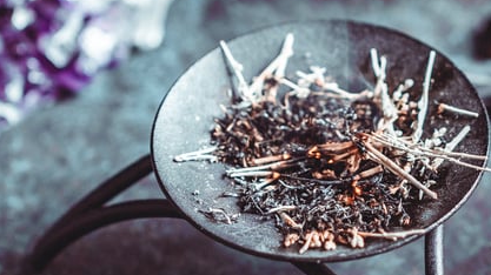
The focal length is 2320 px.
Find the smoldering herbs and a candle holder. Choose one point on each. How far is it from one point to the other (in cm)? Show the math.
Smoldering herbs: pixel (336, 149), depth ~ 49.5 cm
Candle holder: pixel (265, 235), depth ~ 47.8 cm
Gap across the image ~ 2.3 cm
Depth gap = 49.5 - 47.8 = 1.7 cm
Total distance = sqrt(gap across the image**2 + depth gap**2) = sqrt(2.3**2 + 1.7**2) = 2.9 cm
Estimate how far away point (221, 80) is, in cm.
51.7
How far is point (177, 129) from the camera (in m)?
0.503
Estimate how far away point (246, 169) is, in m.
0.494
